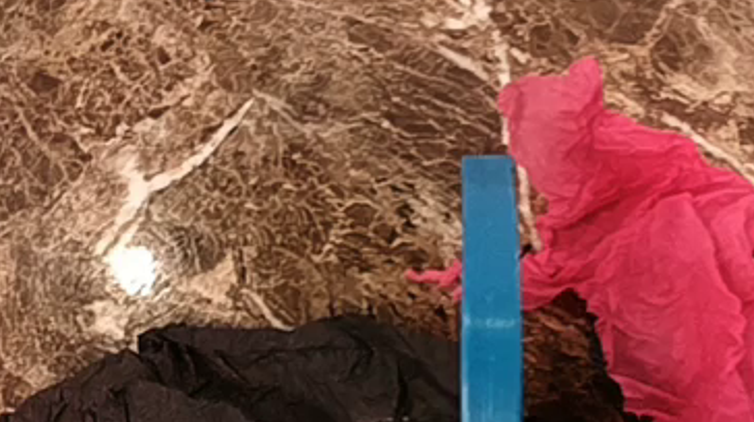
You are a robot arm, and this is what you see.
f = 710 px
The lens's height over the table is 201 millimetres.
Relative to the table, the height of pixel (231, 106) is 0 millimetres.
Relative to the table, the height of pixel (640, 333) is 28 millimetres.
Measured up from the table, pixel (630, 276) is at 27 millimetres.
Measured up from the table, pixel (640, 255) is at 27 millimetres.
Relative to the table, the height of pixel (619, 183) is 18 millimetres.
